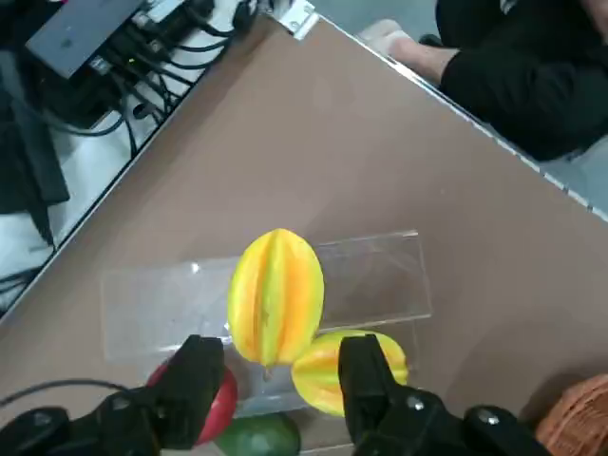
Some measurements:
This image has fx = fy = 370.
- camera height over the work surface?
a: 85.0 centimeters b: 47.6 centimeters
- b: 47.6 centimeters
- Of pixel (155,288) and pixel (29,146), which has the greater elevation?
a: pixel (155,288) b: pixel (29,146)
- a: pixel (155,288)
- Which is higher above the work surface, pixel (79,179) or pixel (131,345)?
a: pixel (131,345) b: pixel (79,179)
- a: pixel (131,345)
